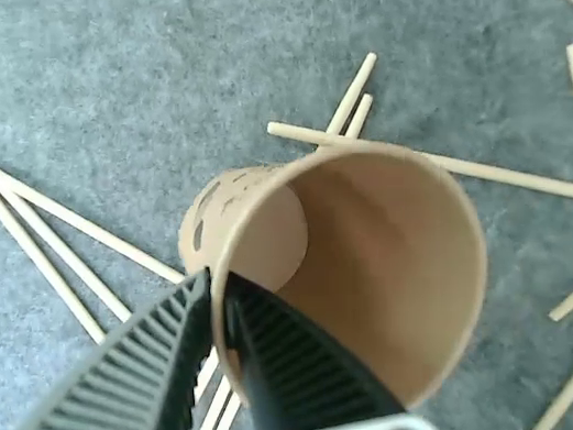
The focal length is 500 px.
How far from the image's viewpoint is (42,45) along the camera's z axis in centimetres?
21.5

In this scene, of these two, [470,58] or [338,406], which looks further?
[470,58]

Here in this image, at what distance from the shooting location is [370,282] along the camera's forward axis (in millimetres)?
181

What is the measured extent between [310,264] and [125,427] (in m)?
0.143

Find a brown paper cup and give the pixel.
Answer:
(381, 246)

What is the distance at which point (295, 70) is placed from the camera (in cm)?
21.6

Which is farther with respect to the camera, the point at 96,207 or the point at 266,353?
the point at 96,207

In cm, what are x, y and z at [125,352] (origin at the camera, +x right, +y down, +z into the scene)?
(-3.3, 2.8, 9.9)

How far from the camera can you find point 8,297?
229 millimetres

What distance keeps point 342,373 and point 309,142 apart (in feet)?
0.452

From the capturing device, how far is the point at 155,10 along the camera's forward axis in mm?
214

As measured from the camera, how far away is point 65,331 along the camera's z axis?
230 mm

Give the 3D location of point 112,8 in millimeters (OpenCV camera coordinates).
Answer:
(-75, -90, 214)

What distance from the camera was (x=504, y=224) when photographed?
0.225 metres

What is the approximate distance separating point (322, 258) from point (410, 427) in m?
0.133

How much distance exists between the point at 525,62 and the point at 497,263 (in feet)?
0.280

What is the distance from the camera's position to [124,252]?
220mm

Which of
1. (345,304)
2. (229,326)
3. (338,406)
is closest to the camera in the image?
(338,406)
